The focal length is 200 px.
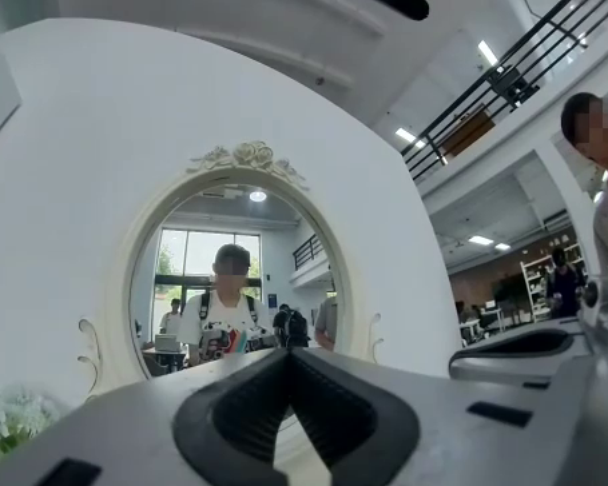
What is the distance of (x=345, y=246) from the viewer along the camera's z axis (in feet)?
1.690

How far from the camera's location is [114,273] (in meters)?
0.262

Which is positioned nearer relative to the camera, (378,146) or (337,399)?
(337,399)

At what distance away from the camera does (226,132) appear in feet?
1.742

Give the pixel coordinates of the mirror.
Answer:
[237,293]

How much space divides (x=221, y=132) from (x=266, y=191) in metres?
0.236

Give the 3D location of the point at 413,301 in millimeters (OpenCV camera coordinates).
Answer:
(360, 188, 609)

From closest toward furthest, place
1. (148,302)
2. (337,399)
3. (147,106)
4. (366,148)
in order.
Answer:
(337,399), (148,302), (147,106), (366,148)

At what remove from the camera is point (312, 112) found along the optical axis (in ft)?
2.667

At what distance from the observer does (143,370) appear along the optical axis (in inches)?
9.65

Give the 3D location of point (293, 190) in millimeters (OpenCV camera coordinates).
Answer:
(-27, -139, 520)

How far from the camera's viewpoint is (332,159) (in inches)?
27.40

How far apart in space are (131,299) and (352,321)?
456 mm

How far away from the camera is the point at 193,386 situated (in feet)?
0.190

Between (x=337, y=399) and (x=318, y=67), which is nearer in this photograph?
(x=337, y=399)

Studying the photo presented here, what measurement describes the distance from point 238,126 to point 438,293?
964 mm

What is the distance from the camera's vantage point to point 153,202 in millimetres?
338

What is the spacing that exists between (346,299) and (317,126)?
695mm
